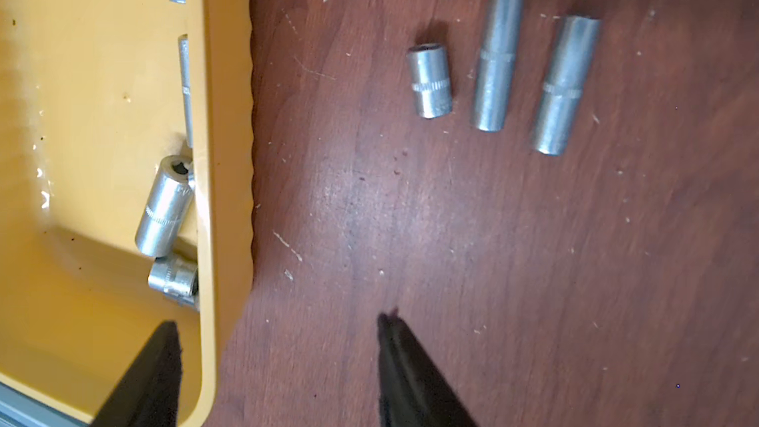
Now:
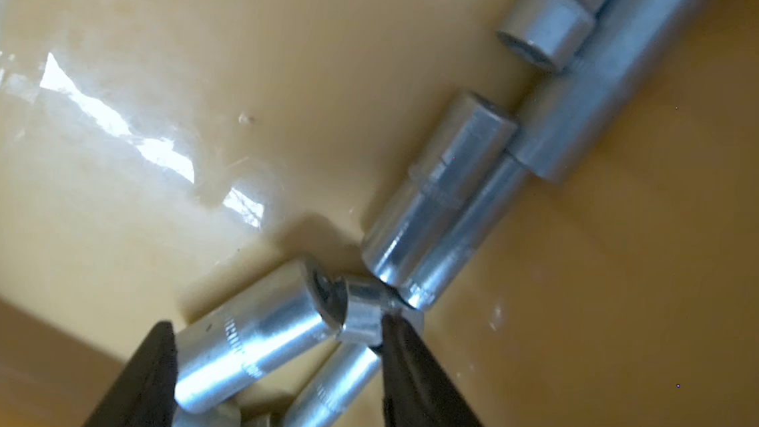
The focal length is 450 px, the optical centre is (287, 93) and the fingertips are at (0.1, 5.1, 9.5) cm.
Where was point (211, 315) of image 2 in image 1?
[148, 204]
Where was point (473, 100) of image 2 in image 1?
[179, 39]
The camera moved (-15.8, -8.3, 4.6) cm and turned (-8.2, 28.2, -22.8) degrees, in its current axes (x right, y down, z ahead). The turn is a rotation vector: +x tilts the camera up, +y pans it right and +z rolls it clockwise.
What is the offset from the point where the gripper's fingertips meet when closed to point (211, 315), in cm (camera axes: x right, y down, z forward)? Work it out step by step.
Same point in image 1: (148, 204)
Lens distortion: small
Without the rotation = (148, 204) rotated by (8.2, -28.2, 22.8) degrees = (-192, 28)
Shift in x = -192 - 211 = -403 px
Pixels from centre = -192 - 287 = -479 px
Depth = (focal length * move right - pixels from centre * move ahead) / shift = (450 * (-15.8) - (-479) * 4.6) / (-403) = (-7110 - (-2203.4)) / (-403) = -4906.6 / (-403) = 12.2 cm
Right of the camera: about -2.1 cm
Down from the camera: about 5.6 cm
From the fingertips = (right, down, depth) - fingertips = (-2.1, 5.6, 12.2) - (0.1, 5.1, 9.5) = (-2.2, 0.5, 2.7) cm
Between the fingers? no
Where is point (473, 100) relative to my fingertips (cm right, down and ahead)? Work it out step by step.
Same point in image 1: (179, 39)
Lens distortion: small
Without the rotation = (179, 39) rotated by (8.2, -28.2, 22.8) degrees = (-58, -157)
Shift in x = -58 - 473 = -531 px
Pixels from centre = -58 - 287 = -345 px
Depth = (focal length * move right - pixels from centre * move ahead) / shift = (450 * (-15.8) - (-345) * 4.6) / (-531) = (-7110 - (-1587)) / (-531) = -5523 / (-531) = 10.4 cm
Right of the camera = (x - centre x) * depth / focal length = (473 - 287) * 10.4 / 450 = 4.3 cm
Down from the camera = (y - centre y) * depth / focal length = (100 - 93) * 10.4 / 450 = 0.2 cm
From the fingertips = (right, down, depth) - fingertips = (4.3, 0.2, 10.4) - (0.1, 5.1, 9.5) = (4.2, -4.9, 0.9) cm
Between the fingers? no
